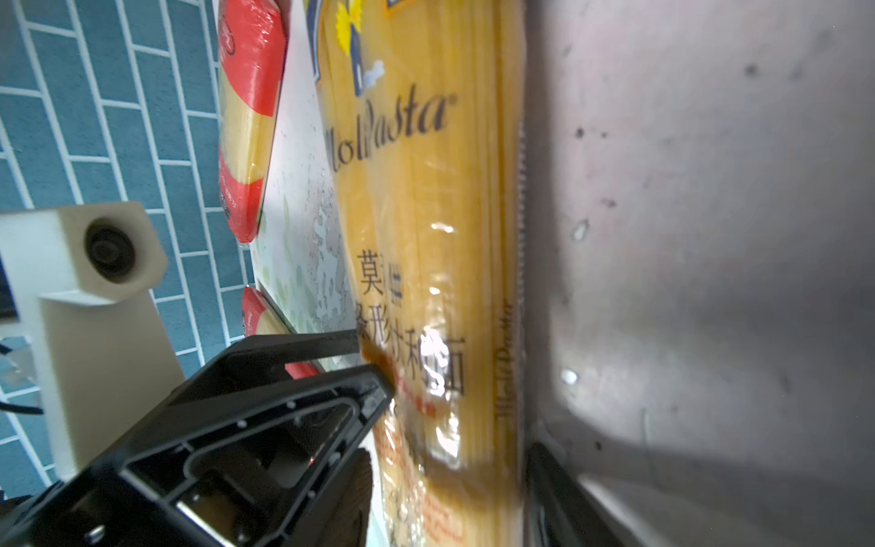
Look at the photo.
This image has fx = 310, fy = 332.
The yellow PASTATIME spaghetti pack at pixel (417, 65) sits 99 mm from the gripper's fingertips.
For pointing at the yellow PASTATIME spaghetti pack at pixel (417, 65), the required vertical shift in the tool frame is up.
